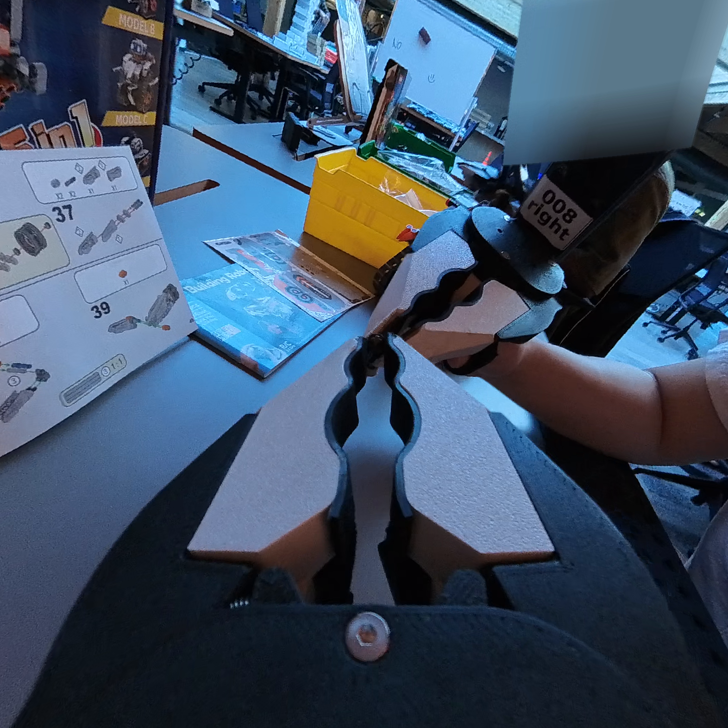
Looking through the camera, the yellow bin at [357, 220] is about 0.535 m away.
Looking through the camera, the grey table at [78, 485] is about 0.193 m away.
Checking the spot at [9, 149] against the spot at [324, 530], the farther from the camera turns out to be the spot at [9, 149].
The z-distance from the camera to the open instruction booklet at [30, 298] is 0.191 m.
